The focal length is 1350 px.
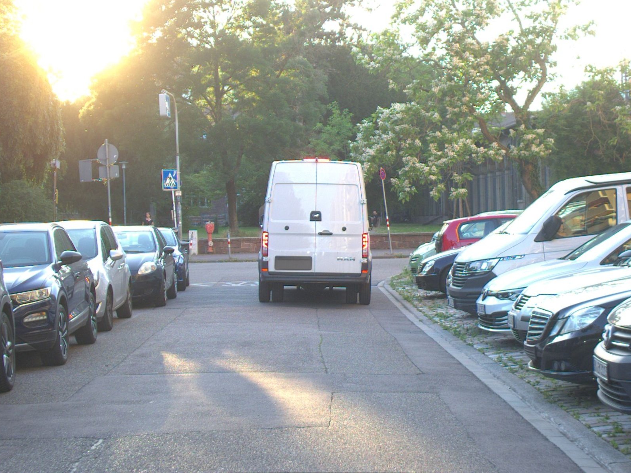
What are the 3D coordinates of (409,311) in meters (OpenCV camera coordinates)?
(1.58, 1.26, 22.65)

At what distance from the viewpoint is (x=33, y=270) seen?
14543mm

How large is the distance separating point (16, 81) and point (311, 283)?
11568mm

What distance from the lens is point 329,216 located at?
2340 cm

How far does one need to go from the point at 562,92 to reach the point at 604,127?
8283mm

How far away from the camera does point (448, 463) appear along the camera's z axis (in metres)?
8.54

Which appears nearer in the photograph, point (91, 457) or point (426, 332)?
point (91, 457)

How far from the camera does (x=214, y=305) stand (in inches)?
932

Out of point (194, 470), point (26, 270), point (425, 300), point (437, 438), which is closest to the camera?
point (194, 470)

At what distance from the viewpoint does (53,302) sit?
13904 millimetres

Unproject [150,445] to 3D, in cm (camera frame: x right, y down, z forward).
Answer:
(-110, 138, 899)

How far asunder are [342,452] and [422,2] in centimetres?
4301

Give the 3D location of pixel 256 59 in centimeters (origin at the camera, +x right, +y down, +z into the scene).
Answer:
(-296, -882, 6783)

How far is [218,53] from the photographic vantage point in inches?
2683

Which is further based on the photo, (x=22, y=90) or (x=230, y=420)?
(x=22, y=90)

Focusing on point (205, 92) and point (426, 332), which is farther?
point (205, 92)

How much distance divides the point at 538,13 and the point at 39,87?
21.9 meters

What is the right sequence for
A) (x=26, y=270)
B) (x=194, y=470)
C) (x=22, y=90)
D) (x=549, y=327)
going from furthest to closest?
(x=22, y=90) → (x=26, y=270) → (x=549, y=327) → (x=194, y=470)

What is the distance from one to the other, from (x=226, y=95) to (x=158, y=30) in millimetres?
12340

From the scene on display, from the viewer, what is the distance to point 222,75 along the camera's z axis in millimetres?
68824

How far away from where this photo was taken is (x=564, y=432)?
9.89 meters

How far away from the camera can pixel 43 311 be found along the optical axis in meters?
13.9

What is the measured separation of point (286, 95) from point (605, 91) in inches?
856
